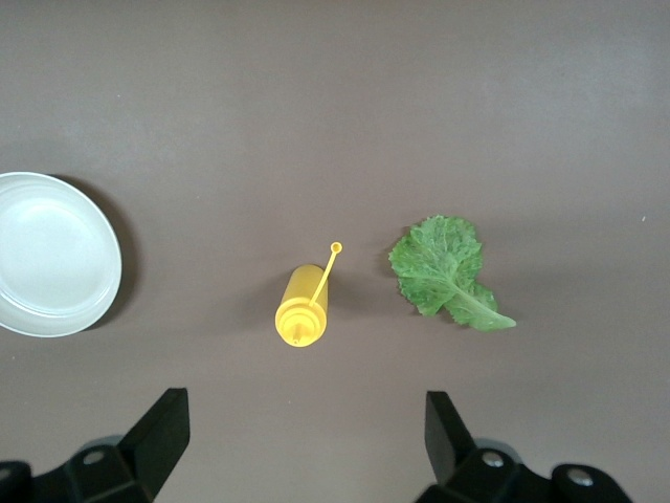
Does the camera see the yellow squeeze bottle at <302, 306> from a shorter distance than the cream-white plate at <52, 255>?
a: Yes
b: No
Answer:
a: Yes
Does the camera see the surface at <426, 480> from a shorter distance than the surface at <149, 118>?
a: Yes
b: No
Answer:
b: No
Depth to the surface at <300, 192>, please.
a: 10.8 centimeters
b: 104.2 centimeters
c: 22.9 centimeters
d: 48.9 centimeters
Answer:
d: 48.9 centimeters
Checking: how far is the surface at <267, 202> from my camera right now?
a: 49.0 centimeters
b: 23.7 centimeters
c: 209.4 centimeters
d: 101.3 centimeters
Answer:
a: 49.0 centimeters
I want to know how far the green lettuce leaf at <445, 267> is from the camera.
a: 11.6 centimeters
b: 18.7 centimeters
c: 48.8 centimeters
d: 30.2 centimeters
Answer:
c: 48.8 centimeters
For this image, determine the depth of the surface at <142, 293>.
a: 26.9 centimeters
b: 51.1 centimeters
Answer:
b: 51.1 centimeters
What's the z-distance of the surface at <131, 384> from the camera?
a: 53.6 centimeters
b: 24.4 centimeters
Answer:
a: 53.6 centimeters
